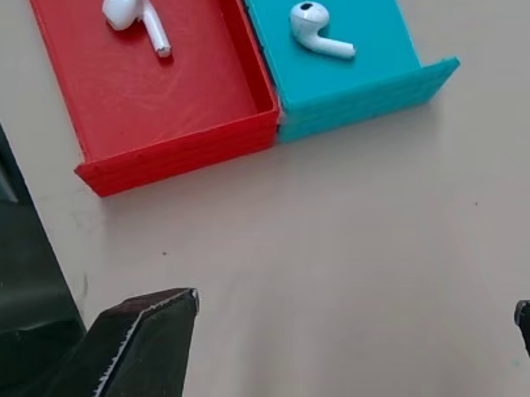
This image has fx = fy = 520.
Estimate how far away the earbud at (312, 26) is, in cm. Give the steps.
True size: about 2.6 cm
Endpoints: (297, 4), (334, 56)
Apparent size = sqrt((334 - 297)^2 + (56 - 4)^2) = 64 px
Distance = focal length * true size / apparent size = 520 * 2.6 / 64 = 21.1 cm
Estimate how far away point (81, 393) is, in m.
0.061
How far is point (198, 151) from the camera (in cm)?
19.1
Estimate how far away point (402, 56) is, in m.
0.226
